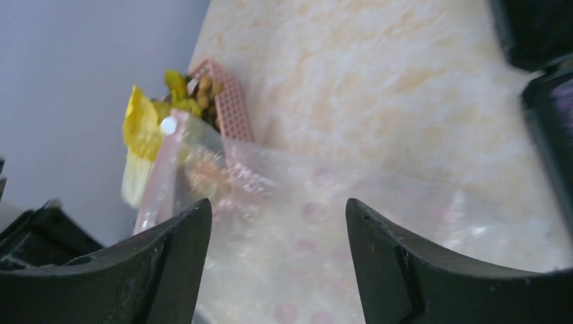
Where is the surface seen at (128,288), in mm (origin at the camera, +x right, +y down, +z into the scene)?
(-38, 30, 69)

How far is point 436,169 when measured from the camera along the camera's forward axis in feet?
1.11

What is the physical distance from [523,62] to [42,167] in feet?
2.65

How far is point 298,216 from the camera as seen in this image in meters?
0.44

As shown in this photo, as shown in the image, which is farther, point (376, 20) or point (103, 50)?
point (103, 50)

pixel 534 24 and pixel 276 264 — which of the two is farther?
pixel 276 264

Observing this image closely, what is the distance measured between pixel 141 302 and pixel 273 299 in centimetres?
39.4

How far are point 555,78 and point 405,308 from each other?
28.1 centimetres

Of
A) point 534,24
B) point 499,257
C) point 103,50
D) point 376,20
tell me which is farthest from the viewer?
point 103,50

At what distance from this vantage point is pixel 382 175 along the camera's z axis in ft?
1.23

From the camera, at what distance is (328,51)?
1.549 feet

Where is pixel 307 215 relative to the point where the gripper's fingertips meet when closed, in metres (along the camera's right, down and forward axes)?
(0.034, 0.055, 0.281)

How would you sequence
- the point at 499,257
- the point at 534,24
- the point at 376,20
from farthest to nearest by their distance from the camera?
the point at 376,20, the point at 499,257, the point at 534,24

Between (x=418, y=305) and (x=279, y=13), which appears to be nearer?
(x=418, y=305)

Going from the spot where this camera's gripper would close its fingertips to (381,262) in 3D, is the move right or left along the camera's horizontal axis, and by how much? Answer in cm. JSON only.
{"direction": "right", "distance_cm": 3.6}

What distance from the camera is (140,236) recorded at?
0.310ft

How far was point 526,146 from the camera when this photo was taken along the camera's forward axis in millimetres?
291

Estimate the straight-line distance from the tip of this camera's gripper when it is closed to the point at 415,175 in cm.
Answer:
25.6

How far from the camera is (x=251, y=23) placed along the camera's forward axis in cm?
61.6

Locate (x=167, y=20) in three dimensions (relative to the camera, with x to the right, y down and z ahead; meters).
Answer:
(-0.301, -0.362, 0.730)

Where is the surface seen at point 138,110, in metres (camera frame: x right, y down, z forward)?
(-0.231, -0.084, 0.453)

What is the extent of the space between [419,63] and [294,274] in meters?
0.34

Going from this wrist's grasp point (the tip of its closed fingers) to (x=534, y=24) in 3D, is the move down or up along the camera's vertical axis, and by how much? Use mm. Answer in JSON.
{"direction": "up", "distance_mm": 140}

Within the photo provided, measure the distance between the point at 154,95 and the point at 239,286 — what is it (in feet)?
1.74

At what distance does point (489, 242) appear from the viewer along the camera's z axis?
0.958 feet

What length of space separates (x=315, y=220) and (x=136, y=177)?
28.8cm

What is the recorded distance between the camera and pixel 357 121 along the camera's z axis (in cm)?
41.4
